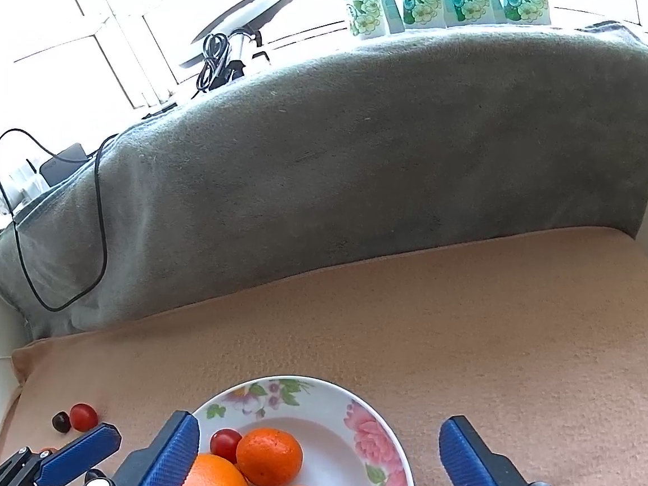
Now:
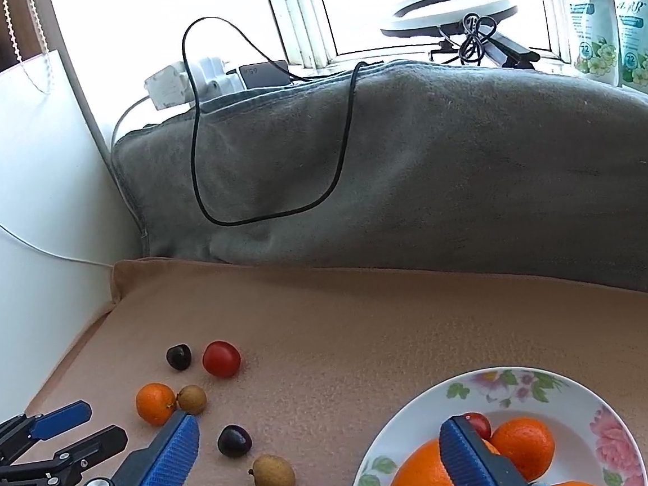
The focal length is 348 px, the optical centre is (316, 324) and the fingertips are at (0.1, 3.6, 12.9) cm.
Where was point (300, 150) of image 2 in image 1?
[83, 234]
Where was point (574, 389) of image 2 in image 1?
[320, 388]
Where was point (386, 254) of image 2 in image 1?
[173, 296]
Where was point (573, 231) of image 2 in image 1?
[324, 218]
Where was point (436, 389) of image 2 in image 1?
[199, 413]
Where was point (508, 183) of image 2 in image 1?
[229, 206]
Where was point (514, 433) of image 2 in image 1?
[244, 446]
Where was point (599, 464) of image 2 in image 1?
[361, 461]
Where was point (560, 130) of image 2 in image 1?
[257, 134]
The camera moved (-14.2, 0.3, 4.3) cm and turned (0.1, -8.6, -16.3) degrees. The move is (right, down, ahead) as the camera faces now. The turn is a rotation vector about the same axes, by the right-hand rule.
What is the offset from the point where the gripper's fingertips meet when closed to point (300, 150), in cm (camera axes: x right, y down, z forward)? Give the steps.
Same point in image 1: (83, 234)
Lens distortion: too large to triangulate
Estimated depth: about 27.0 cm
Right of the camera: about -1.3 cm
Down from the camera: about -14.9 cm
From the fingertips = (right, down, depth) - fingertips = (-1.3, -14.9, 27.0) - (0.1, 3.6, 12.9) = (-1.4, -18.5, 14.1) cm
If I closed now, would that point be between the fingertips? no
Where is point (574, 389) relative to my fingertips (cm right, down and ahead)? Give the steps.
Same point in image 1: (320, 388)
Lens distortion: too large to triangulate
Estimated depth: about 17.4 cm
Right of the camera: about 16.5 cm
Down from the camera: about 4.2 cm
From the fingertips = (right, down, depth) - fingertips = (16.5, 4.2, 17.4) - (0.1, 3.6, 12.9) = (16.4, 0.6, 4.5) cm
If I closed now, would that point be between the fingertips? no
